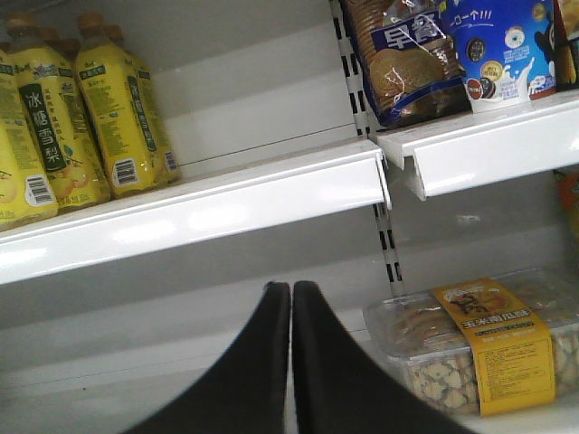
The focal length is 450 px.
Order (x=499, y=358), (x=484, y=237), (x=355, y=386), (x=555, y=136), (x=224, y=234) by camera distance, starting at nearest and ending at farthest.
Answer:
(x=355, y=386) → (x=555, y=136) → (x=224, y=234) → (x=499, y=358) → (x=484, y=237)

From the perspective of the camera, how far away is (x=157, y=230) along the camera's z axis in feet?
1.04

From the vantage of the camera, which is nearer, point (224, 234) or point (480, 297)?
point (224, 234)

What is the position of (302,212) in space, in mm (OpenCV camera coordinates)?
(8, 6, 299)

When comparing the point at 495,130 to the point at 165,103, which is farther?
the point at 165,103

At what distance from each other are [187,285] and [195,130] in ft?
0.78

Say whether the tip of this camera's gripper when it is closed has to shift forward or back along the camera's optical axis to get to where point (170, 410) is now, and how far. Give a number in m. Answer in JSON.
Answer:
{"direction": "back", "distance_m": 0.058}

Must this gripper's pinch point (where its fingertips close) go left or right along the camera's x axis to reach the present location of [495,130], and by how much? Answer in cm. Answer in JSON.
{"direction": "right", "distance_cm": 11.5}

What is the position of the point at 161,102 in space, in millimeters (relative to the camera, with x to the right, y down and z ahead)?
(-184, -146, 633)

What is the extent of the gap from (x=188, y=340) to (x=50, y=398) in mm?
263

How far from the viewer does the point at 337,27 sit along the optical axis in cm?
58.9

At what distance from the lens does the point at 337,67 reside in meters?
0.60

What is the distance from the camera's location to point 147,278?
69.5 centimetres

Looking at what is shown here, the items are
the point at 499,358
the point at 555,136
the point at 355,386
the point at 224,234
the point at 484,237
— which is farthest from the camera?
the point at 484,237

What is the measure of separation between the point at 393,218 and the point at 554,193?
21.0cm

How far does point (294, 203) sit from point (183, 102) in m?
0.39

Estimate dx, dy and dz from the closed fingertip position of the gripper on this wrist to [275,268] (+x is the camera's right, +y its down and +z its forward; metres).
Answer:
(-0.023, 0.065, 0.542)

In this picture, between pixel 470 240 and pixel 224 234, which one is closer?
pixel 224 234

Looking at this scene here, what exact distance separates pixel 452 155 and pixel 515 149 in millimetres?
34

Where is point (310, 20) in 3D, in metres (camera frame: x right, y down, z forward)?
(0.027, -0.246, 0.592)

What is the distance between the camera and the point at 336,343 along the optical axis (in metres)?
0.08

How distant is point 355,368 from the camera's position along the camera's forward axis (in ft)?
0.25

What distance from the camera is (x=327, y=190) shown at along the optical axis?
29.5 cm

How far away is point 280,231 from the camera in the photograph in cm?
65.1

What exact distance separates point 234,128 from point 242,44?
0.12 m

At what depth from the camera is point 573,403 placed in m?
0.43

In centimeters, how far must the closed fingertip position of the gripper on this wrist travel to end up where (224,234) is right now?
19.4
